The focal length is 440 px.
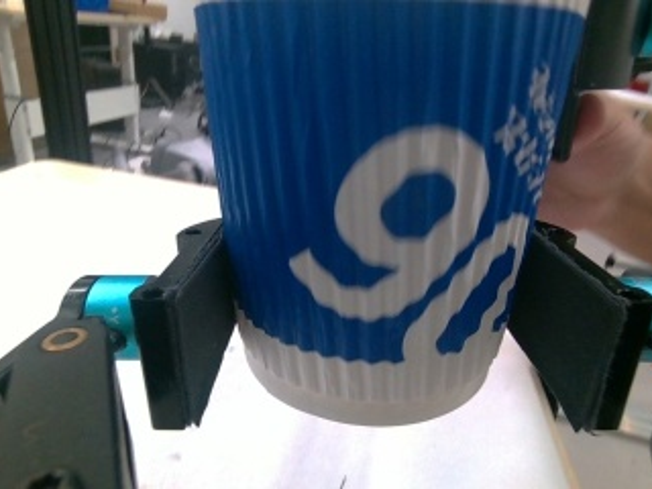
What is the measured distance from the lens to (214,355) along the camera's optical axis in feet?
0.286

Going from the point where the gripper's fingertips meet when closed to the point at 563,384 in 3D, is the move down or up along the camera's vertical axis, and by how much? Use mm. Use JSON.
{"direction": "down", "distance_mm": 19}

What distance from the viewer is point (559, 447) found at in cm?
23.9

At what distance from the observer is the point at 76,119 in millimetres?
1189

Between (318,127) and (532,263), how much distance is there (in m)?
0.057

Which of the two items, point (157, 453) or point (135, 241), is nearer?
point (157, 453)

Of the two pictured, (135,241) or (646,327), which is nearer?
(646,327)

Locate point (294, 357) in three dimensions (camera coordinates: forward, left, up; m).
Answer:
(0.085, 0.006, -0.022)

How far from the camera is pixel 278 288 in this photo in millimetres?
79

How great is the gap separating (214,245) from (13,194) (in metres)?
0.474

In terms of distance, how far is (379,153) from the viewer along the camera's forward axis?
0.208 ft

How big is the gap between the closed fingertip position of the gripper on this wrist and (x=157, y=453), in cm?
16.1

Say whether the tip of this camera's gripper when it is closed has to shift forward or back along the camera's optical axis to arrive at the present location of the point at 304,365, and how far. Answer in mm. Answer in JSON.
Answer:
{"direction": "back", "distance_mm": 29}

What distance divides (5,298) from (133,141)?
101.18 inches

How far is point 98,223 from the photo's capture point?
0.413 m

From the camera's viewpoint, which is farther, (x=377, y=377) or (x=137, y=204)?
(x=137, y=204)

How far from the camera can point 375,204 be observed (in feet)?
0.220

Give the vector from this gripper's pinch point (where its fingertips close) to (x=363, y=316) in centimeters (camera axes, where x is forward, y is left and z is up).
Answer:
(-3.8, 0.4, -0.5)

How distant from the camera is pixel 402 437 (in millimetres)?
235

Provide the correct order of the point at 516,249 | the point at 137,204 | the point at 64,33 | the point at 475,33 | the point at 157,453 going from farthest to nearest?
the point at 64,33 > the point at 137,204 > the point at 157,453 > the point at 516,249 > the point at 475,33

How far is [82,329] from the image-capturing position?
7.2cm

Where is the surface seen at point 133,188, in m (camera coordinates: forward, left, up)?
(0.505, 0.219, 0.064)

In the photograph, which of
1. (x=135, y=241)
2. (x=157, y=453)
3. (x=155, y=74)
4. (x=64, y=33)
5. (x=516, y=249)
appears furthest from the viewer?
(x=155, y=74)

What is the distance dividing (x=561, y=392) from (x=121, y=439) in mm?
76

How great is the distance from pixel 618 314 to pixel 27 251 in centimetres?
40.5

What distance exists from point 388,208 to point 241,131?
2.6cm

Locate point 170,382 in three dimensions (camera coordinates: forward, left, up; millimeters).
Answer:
(75, 26, -23)
